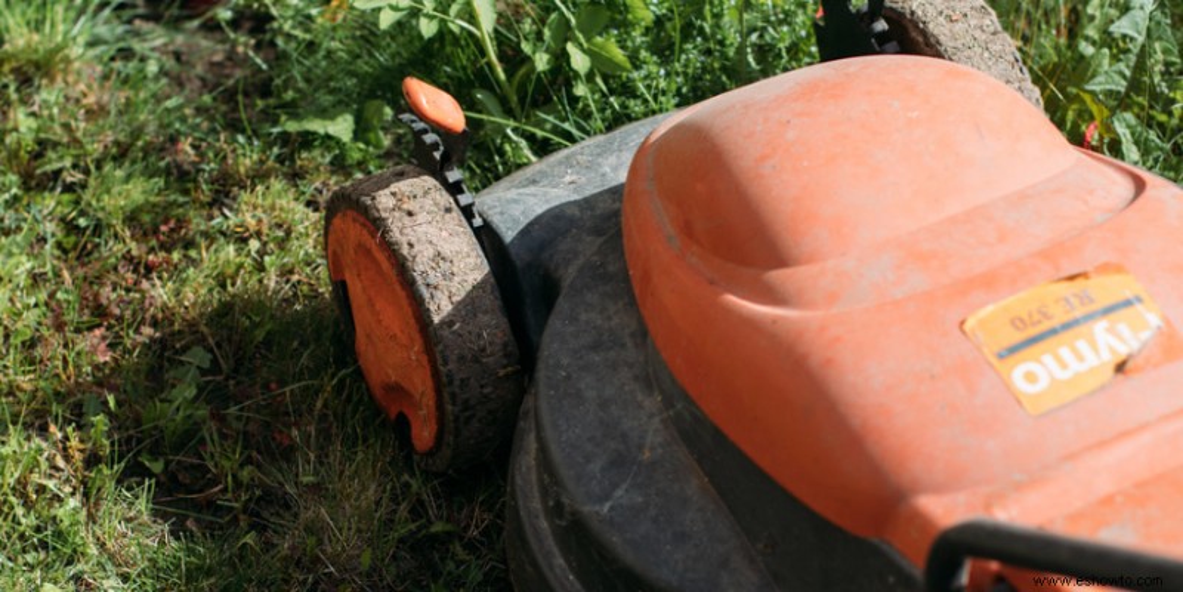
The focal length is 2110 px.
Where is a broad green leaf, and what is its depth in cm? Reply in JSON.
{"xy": [326, 126], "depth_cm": 141.0}
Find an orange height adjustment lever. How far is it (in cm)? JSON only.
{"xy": [435, 128], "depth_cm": 114.2}
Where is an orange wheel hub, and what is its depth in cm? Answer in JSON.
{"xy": [386, 326], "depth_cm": 115.8}
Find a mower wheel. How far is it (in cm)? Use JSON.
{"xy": [423, 314], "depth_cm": 109.5}
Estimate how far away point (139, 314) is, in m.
1.325
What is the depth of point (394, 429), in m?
1.224
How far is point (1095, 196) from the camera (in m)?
0.971
